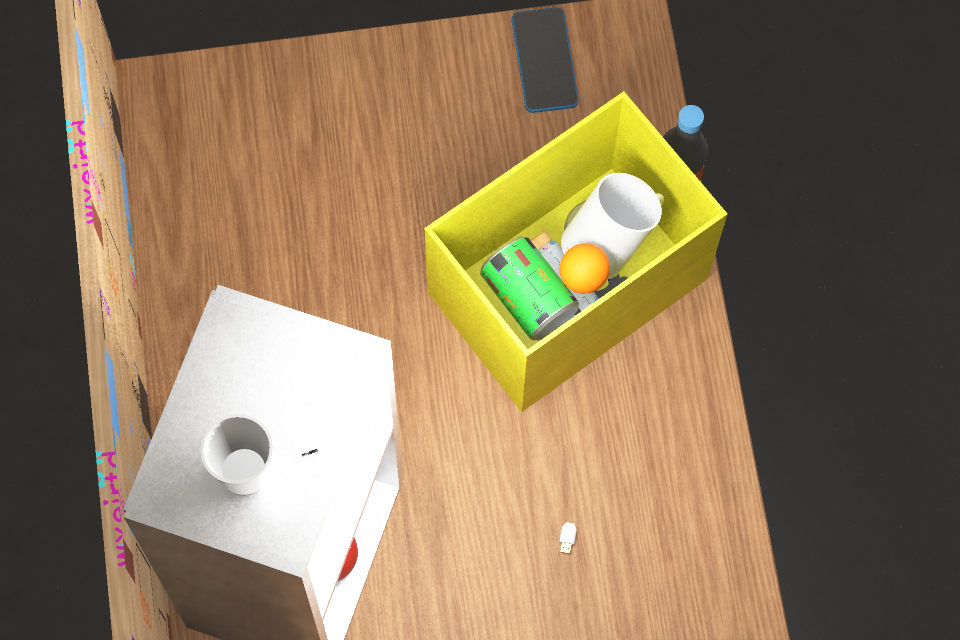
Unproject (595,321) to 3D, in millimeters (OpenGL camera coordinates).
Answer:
(138, -2, -2656)

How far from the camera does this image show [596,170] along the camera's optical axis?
286.3 centimetres

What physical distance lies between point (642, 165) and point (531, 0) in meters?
0.971

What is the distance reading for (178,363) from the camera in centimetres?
280.8

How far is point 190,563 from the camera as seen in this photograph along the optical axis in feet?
7.546

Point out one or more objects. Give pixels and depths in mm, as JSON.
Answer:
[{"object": "cup", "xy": [238, 452], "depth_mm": 2211}, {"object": "phone", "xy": [544, 60], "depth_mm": 2944}]

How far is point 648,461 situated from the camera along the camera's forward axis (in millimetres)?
2770

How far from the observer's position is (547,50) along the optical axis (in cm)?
294.9

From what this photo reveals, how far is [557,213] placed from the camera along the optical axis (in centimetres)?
287.7

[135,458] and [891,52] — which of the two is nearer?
[135,458]

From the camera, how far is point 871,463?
342.6 cm

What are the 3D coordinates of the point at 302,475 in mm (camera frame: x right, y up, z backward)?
(-176, -154, -2208)

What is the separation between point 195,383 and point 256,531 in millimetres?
167

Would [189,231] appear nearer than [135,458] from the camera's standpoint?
No

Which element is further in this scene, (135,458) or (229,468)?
(135,458)

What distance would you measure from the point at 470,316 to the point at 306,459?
21.33 inches

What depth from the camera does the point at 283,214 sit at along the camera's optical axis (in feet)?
9.438

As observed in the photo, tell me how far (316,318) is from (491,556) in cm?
57.8
